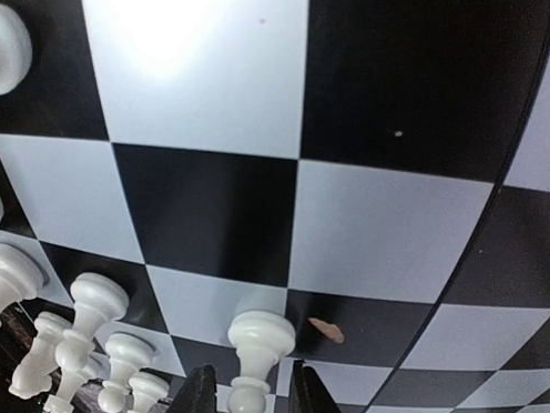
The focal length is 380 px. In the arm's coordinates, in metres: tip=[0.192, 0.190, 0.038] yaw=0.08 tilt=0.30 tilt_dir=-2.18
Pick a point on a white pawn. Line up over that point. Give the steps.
White pawn: pixel (263, 336)
Where the gripper would land: (258, 359)
Offset right in the image ≈ 0.002 m
Offset up in the image ≈ 0.024 m
Image right, in the arm's axes = (cos(yaw), sin(yaw)) = (cos(0.08), sin(0.08)) = (0.997, 0.080)
Image up, in the arm's axes = (-sin(yaw), cos(yaw)) = (-0.080, 0.997)
Move = offset right × image right + offset up × image up = 0.002 × (0.997, 0.080) + 0.024 × (-0.080, 0.997) = (0.000, 0.024) m
Goal = tip + move = (0.192, 0.190) + (0.000, 0.024) = (0.192, 0.214) m
Length of the move = √(0.000² + 0.024²) = 0.024 m
Lined up to begin with (within 0.02 m)? 0.024 ≥ 0.02, so no
